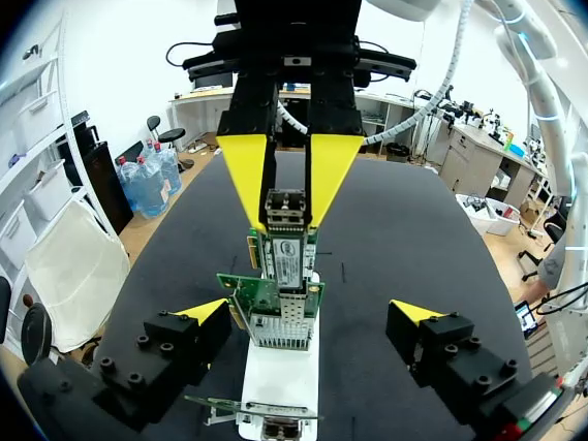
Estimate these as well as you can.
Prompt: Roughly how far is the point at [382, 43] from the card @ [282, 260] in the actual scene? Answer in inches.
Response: 120.2

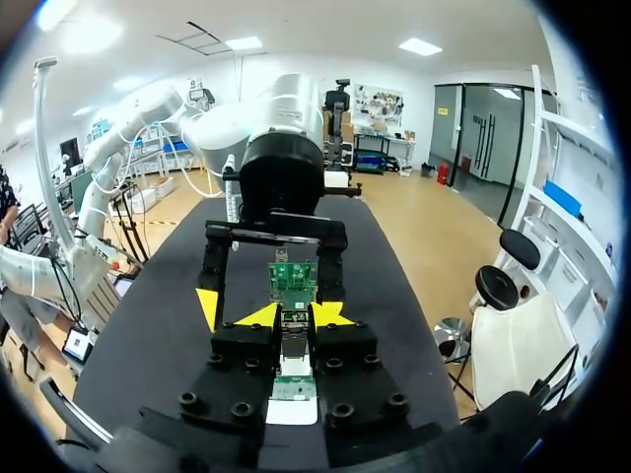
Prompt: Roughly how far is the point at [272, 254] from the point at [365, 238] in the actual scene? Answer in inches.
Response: 10.4

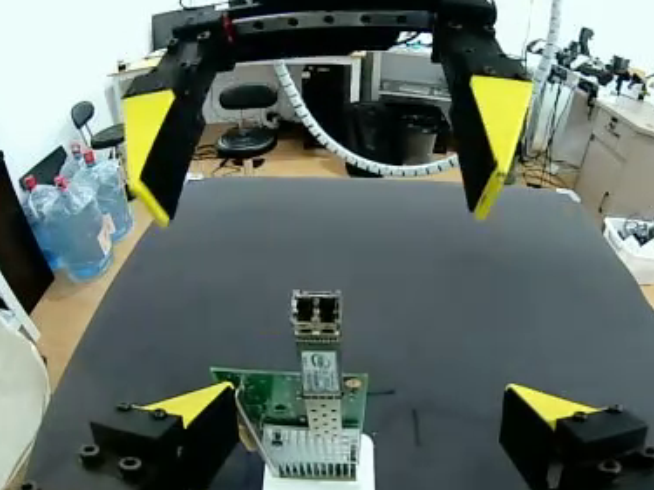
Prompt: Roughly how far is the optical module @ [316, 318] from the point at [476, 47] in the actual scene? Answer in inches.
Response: 4.8

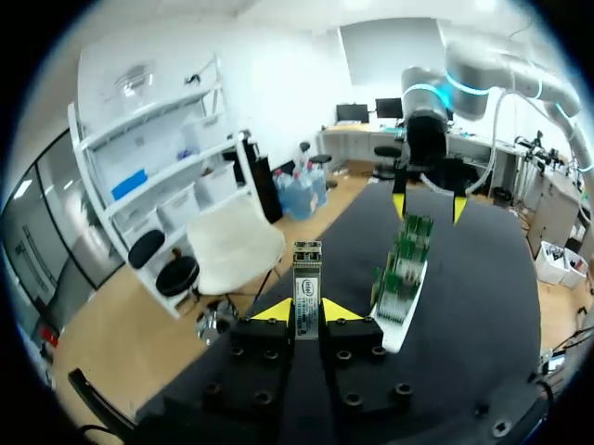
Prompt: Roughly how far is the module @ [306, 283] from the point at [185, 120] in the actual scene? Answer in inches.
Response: 75.0

